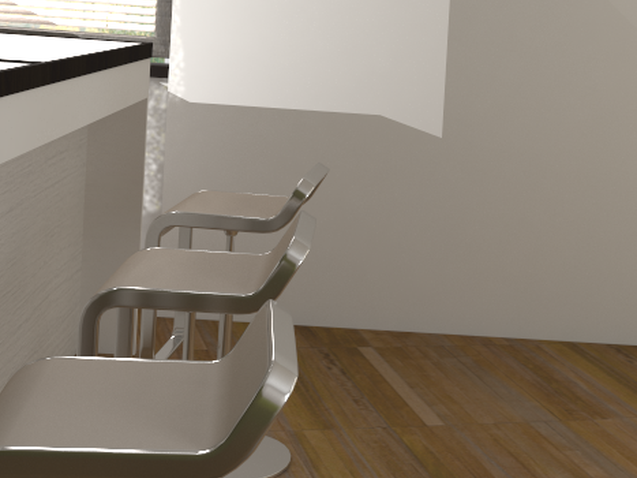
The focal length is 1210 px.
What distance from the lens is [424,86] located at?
482 centimetres

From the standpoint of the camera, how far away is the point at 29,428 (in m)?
1.64

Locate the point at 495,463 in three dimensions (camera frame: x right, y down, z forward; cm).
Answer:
(53, 66, 363)

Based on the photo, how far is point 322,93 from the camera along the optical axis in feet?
15.9

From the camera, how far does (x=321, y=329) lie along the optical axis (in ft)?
16.3

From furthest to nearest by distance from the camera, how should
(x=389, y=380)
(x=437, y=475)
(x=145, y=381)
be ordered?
(x=389, y=380) → (x=437, y=475) → (x=145, y=381)

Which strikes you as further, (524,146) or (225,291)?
(524,146)

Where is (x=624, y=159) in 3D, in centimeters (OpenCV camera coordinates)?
(124, -32, 485)

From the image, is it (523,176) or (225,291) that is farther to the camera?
(523,176)

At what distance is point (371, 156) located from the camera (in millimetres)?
4882

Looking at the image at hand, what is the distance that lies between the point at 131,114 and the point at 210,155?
0.62m

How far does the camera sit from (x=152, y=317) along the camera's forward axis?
3.31m

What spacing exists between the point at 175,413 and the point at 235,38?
3.25m

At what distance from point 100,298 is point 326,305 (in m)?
2.64

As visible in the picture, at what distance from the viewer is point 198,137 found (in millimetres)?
4885

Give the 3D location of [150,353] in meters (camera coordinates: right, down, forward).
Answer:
(-0.45, 0.30, 3.33)

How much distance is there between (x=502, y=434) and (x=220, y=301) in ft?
5.70

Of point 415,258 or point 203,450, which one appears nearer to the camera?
point 203,450

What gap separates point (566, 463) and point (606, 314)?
1435mm

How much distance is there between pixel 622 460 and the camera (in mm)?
3706

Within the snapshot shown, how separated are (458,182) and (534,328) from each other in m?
0.69

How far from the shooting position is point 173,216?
325 centimetres

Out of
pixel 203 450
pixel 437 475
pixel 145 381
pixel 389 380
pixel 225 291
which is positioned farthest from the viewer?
pixel 389 380
